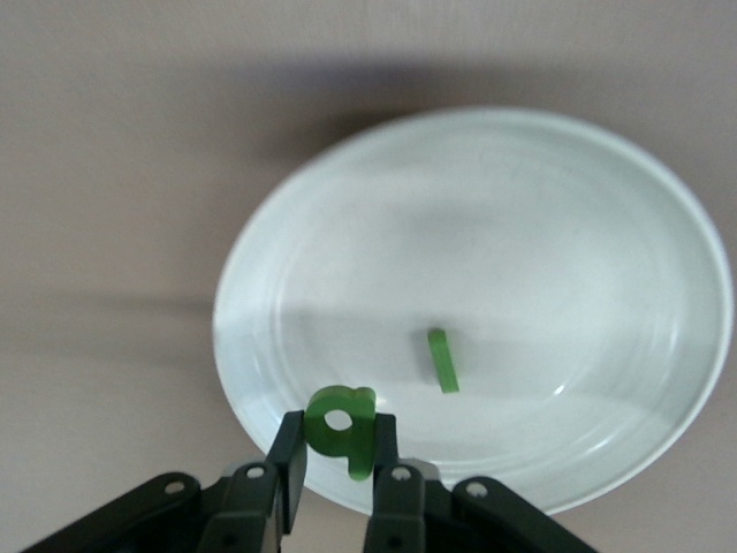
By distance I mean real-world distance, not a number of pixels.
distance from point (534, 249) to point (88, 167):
7 inches
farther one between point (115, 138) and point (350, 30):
point (115, 138)
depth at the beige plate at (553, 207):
6 inches
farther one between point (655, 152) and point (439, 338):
point (439, 338)
